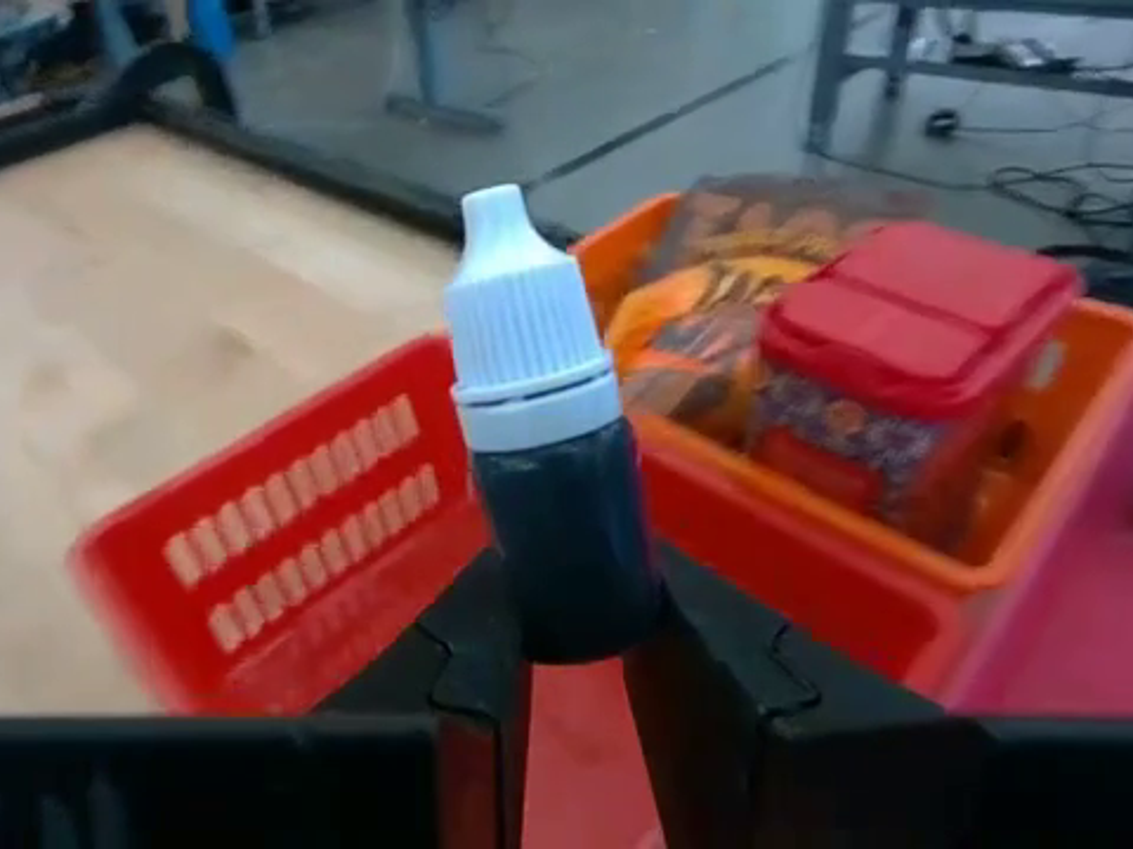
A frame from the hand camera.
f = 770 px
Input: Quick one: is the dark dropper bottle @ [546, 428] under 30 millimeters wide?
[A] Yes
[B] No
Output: [A] Yes
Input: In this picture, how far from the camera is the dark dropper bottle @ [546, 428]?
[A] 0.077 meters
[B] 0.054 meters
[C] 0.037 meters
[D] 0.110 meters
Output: [A] 0.077 meters
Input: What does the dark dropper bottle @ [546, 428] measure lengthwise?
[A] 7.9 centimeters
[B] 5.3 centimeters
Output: [B] 5.3 centimeters
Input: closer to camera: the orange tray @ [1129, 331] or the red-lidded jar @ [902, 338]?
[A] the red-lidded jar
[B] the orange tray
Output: [A] the red-lidded jar
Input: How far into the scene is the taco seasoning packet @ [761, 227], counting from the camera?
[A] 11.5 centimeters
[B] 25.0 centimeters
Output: [B] 25.0 centimeters
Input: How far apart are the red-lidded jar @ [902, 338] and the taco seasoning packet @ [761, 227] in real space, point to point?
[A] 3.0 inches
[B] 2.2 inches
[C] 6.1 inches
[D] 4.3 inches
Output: [D] 4.3 inches
